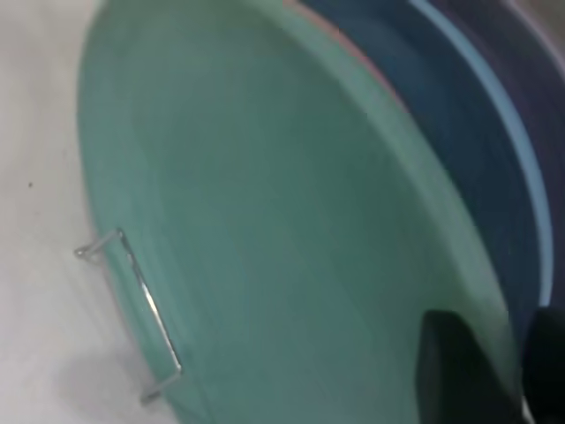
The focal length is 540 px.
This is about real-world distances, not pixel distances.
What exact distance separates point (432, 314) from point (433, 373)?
0.049 feet

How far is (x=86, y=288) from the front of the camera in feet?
0.94

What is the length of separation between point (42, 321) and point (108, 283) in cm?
3.7

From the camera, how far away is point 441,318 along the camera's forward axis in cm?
11.8

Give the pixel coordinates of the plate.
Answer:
(265, 230)

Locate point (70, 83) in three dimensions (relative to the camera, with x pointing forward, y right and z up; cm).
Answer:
(31.1, -11.9, 7.7)

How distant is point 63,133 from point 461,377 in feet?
0.88

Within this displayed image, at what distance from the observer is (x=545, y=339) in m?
0.12

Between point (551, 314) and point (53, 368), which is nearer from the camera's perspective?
point (551, 314)

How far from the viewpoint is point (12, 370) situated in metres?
0.27

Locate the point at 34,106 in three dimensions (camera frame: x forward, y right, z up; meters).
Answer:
(0.301, -0.135, 0.061)

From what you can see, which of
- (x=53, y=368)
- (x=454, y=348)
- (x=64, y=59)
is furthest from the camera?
(x=64, y=59)

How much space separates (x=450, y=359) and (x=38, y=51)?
0.965 feet

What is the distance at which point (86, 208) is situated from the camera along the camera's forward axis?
298 millimetres

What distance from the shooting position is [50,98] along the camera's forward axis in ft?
1.00

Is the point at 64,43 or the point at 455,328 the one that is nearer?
the point at 455,328

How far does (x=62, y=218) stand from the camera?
292 millimetres

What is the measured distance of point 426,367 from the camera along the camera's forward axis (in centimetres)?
11.8
